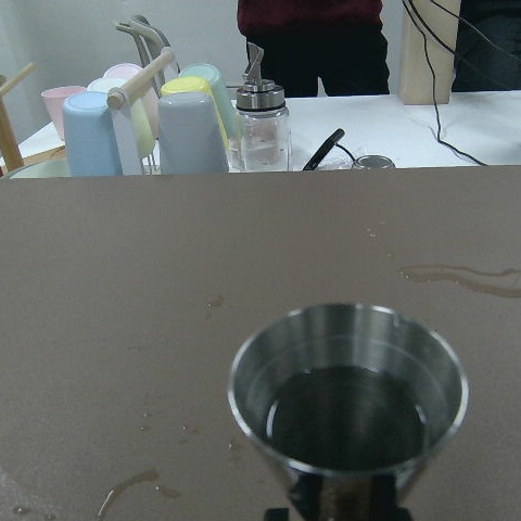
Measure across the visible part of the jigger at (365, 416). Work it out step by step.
Actual span ≈ 7.4 cm
Edge pixels: (293, 311), (411, 483)
Span in the image = √((411 − 293)² + (483 − 311)²) = 209 px
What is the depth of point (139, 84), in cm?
53.7
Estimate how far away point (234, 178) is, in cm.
48.1
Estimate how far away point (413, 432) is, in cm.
18.3
